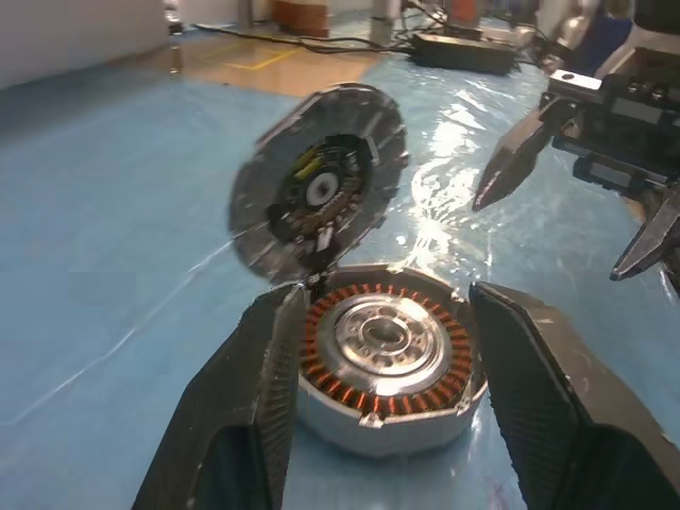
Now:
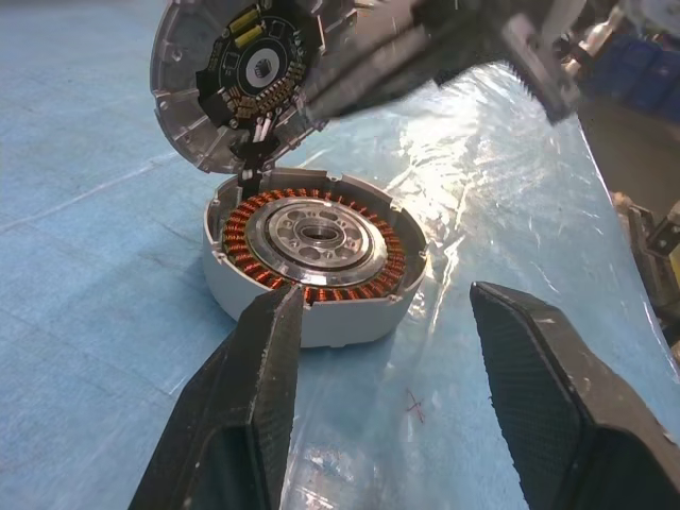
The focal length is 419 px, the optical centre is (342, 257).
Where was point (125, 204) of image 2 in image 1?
[179, 325]
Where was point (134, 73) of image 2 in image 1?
[152, 174]
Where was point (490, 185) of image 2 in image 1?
[510, 225]
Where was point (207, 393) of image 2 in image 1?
on the gripper
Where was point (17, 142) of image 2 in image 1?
[67, 277]
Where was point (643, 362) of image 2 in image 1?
out of view
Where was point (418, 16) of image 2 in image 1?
moved
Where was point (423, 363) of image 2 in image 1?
[492, 447]
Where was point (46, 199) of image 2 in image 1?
[106, 334]
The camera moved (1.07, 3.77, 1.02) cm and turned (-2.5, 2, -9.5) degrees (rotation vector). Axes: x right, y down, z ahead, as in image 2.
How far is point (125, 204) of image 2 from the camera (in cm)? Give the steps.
Match in image 1: (179, 325)
Lens distortion: small
Corrected for the turn = (179, 325) rotated by (2.5, -2, 9.5) degrees = (155, 278)
Shift in y = 278 - 204 = 74 px
Pixels from centre = 278 - 257 = 21 px
Depth = (focal length × move down - pixels from centre × move ahead) / shift = (419 × 3.77 - 21 × 1.02) / 74 = (1579.63 - 21.42) / 74 = 1558.21 / 74 = 21.1 cm
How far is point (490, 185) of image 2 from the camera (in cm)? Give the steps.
Match in image 1: (510, 225)
Lens distortion: small
Corrected for the turn = (510, 225) rotated by (2.5, -2, 9.5) degrees = (498, 234)
Shift in y = 234 - 185 = 49 px
Pixels from centre = 234 - 257 = -23 px
Depth = (focal length × move down - pixels from centre × move ahead) / shift = (419 × 3.77 - (-23) × 1.02) / 49 = (1579.63 - (-23.46)) / 49 = 1603.09 / 49 = 32.7 cm
